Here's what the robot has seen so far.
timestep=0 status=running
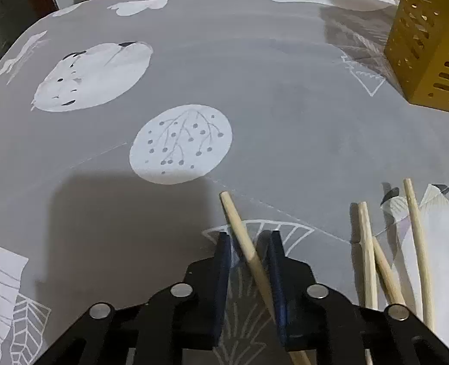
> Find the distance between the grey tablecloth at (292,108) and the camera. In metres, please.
~0.155 meters
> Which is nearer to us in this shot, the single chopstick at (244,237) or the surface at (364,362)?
The surface at (364,362)
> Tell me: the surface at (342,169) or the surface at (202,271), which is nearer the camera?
The surface at (202,271)
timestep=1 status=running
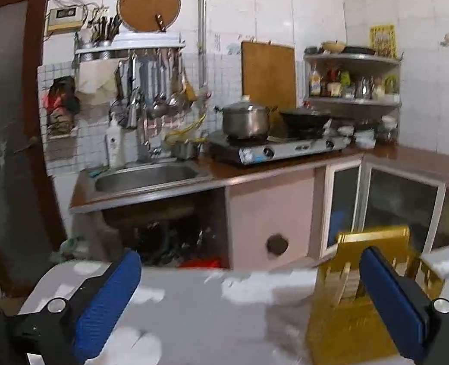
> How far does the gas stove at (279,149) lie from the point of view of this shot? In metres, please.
~1.204 meters
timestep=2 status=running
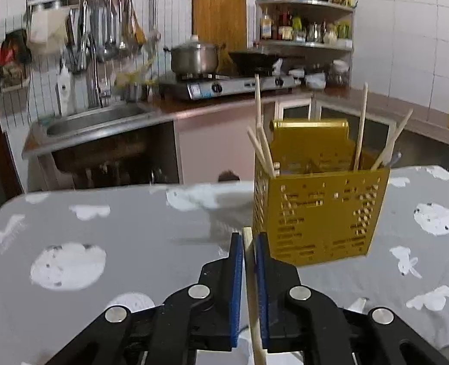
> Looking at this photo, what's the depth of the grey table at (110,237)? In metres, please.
~0.358 meters
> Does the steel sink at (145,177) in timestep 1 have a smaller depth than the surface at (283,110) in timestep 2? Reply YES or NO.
YES
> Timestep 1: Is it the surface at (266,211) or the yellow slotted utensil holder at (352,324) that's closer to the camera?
The yellow slotted utensil holder at (352,324)
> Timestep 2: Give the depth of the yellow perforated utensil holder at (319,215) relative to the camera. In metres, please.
~0.277 meters
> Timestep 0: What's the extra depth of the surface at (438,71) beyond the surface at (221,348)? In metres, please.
~0.027 meters
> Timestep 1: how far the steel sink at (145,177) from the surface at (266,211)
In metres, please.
~0.578 meters
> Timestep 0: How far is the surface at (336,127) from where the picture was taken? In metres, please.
~0.146 meters
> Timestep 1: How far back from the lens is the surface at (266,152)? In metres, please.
~1.174 meters
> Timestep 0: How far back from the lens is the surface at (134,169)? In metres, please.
~0.145 meters
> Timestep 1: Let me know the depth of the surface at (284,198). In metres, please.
~1.277 meters
